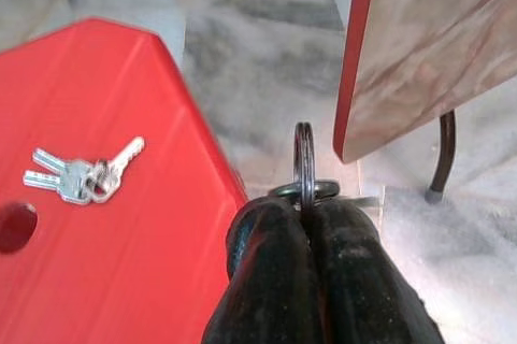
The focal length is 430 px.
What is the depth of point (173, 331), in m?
0.237
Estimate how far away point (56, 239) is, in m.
0.258
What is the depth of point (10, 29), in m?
0.852
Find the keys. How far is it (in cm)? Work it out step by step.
Position in the image: (84, 173)
Edge pixels: (23, 181), (124, 169)
Size in the image = sqrt((124 - 23)**2 + (181 - 169)**2) = 102 px
Physical size ~ 6.4 cm
Distance from the camera = focal length * physical size / size in the image = 430 * 6.4 / 102 = 27.0 cm
